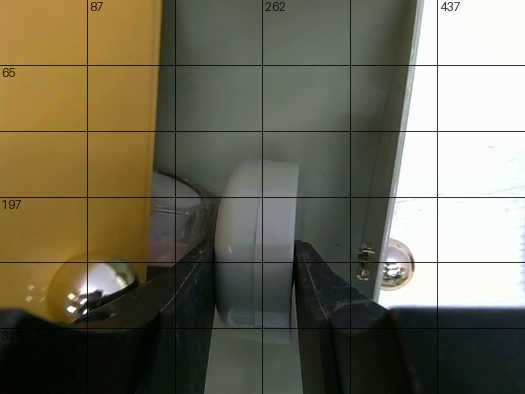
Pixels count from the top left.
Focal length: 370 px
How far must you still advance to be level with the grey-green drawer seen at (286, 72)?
11 cm.
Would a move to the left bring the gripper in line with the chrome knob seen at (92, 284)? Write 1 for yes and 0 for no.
1
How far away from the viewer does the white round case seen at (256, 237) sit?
13 cm.
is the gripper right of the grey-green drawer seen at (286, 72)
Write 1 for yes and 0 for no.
0
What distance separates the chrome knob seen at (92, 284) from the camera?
10 cm.
